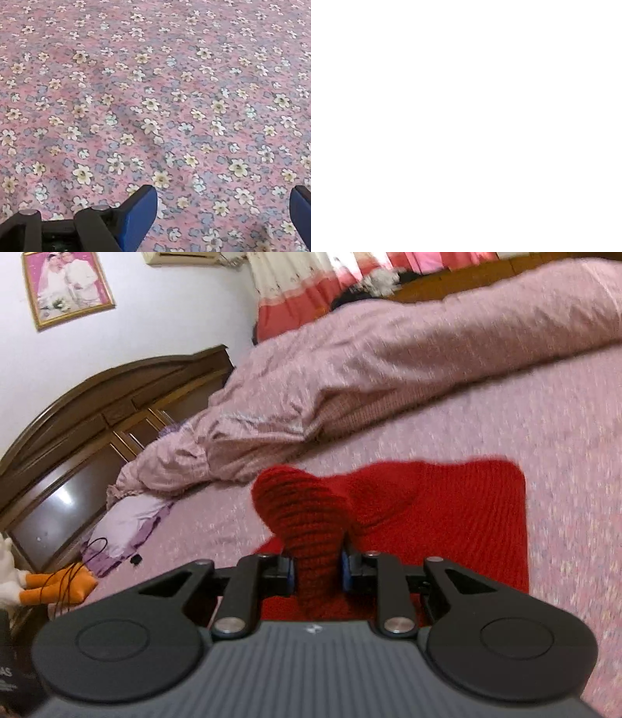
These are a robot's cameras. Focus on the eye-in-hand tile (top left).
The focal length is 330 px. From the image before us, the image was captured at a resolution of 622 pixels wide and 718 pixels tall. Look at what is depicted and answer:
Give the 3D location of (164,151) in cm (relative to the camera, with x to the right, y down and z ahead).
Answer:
(0.5, 1.5, 19.8)

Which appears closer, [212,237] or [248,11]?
[212,237]

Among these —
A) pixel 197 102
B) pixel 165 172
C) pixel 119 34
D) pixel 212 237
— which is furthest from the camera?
pixel 119 34

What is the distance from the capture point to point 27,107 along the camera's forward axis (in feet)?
0.701

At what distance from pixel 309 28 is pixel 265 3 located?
0.179ft

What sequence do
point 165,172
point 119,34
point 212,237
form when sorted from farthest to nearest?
point 119,34 → point 165,172 → point 212,237

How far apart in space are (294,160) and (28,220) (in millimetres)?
166

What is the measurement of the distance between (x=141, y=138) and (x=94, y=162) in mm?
33

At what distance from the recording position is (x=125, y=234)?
0.335 feet

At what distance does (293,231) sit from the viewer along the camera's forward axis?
6.74 inches

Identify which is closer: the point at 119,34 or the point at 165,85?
the point at 165,85

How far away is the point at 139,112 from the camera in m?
0.214

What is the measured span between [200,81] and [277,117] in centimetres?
6.1

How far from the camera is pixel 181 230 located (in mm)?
172

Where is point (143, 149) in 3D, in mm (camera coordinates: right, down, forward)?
(-8, 14, 202)

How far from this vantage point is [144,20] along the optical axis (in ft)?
0.914

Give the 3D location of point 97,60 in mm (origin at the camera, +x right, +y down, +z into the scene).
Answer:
(-45, -48, 242)

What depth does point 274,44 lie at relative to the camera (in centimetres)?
26.9

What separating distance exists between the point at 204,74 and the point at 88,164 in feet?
0.353

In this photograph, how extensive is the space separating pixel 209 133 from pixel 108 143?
0.210ft

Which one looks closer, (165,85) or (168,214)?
(168,214)

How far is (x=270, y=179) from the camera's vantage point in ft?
0.628

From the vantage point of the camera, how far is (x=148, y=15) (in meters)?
0.282
